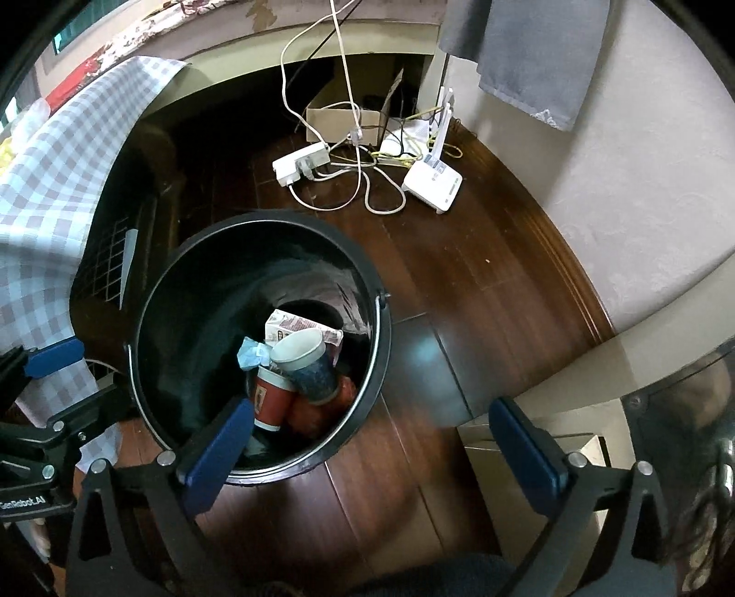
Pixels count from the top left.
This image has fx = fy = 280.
What is the distance between the camera and the power strip at column 301, row 170, in inches? -> It's about 22.5in away.
Report the depth value at the white router at column 434, row 182. Use inches. -> Approximately 22.1in.
If I'm looking through this camera, how far away is the wooden floor at column 483, row 285, in inches? -> 20.1in from the camera.
What's the distance from my viewpoint to pixel column 598, row 350, in inches? -> That's 14.8in.
Depth of pixel column 418, row 243 from the viewer, in inches? -> Approximately 21.2in.
